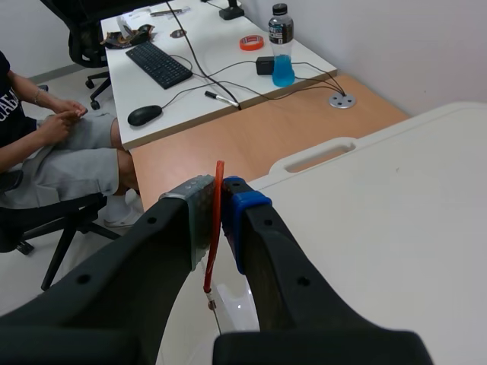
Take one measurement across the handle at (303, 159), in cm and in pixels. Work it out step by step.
Physical size ≈ 13.4 cm
Edge pixels: (269, 173), (355, 139)
Apparent size = √((355 - 269)² + (173 - 139)²) = 92 px
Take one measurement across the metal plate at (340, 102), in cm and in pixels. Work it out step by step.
Physical size ≈ 6.9 cm
Edge pixels: (329, 98), (354, 103)
Apparent size = √((354 - 329)² + (103 - 98)²) = 25 px
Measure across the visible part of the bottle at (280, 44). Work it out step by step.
Physical size ≈ 5.5 cm
Edge pixels: (271, 45), (291, 44)
Apparent size = √((291 - 271)² + (45 - 44)²) = 20 px
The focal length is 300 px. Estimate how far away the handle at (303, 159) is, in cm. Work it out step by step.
Distance = focal length · physical size / apparent size = 300 · 13.4 / 92 = 43.7 cm
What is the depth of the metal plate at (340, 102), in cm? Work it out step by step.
Distance = focal length · physical size / apparent size = 300 · 6.9 / 25 = 82.8 cm
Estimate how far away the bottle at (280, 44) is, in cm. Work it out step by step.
Distance = focal length · physical size / apparent size = 300 · 5.5 / 20 = 82.5 cm
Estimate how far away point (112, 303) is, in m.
0.065
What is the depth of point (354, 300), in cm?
28.0
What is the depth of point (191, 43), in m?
1.189
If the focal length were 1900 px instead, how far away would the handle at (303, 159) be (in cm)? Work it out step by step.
Distance = focal length · physical size / apparent size = 1900 · 13.4 / 92 = 276.7 cm
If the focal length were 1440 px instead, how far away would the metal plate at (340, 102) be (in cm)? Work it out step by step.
Distance = focal length · physical size / apparent size = 1440 · 6.9 / 25 = 397.4 cm
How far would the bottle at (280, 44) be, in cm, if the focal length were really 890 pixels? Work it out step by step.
Distance = focal length · physical size / apparent size = 890 · 5.5 / 20 = 244.8 cm
